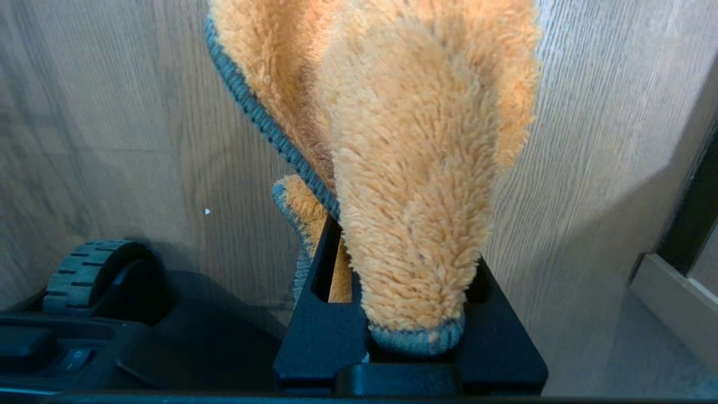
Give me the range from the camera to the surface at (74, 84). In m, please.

I'd say 0.416 m.

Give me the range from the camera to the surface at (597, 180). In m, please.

I'd say 0.428 m.

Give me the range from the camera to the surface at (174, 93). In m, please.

I'd say 0.413 m.

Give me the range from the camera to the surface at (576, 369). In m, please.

I'd say 0.564 m.

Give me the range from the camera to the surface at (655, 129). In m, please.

I'd say 0.401 m.

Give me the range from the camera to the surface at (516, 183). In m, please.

I'd say 0.431 m.

